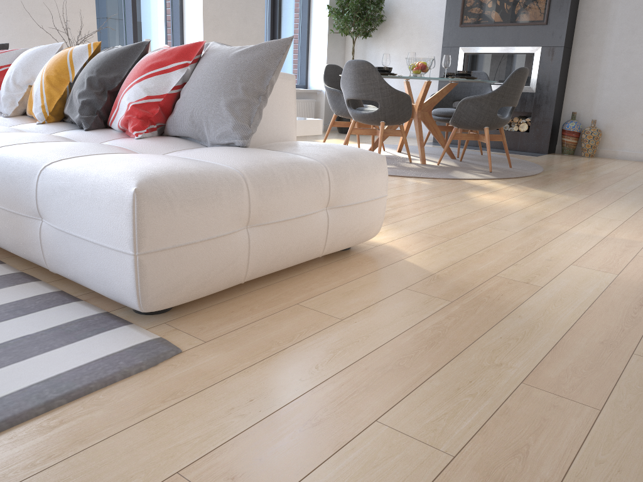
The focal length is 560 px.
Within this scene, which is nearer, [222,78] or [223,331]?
[223,331]

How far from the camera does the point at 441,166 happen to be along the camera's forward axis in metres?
5.04

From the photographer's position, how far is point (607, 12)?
6191 mm

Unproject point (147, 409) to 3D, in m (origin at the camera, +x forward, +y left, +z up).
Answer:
(1.18, 0.37, -0.36)

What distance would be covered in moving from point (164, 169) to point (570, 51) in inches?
246

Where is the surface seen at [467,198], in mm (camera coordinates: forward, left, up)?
(3648, -956, 278)

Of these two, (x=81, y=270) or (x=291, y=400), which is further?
(x=81, y=270)

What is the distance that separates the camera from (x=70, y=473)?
98 cm

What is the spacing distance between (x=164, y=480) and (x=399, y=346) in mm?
743

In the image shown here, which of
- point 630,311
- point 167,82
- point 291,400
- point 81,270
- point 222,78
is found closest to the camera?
point 291,400

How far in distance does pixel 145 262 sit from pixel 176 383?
1.14 feet

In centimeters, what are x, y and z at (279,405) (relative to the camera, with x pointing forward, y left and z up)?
(122, 9, -36)

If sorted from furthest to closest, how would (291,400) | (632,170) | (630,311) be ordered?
(632,170) → (630,311) → (291,400)

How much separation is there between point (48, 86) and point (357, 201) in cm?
169

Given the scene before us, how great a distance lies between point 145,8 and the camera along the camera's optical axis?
20.3 feet

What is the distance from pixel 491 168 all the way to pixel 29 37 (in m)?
4.25

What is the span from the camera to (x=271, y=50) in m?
2.13

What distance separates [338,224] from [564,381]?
1012mm

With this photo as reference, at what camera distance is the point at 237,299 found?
180 centimetres

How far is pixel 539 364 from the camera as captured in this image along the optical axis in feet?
4.76

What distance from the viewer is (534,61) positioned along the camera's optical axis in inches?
254

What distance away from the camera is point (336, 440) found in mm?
1106

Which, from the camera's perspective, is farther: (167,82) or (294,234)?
(167,82)
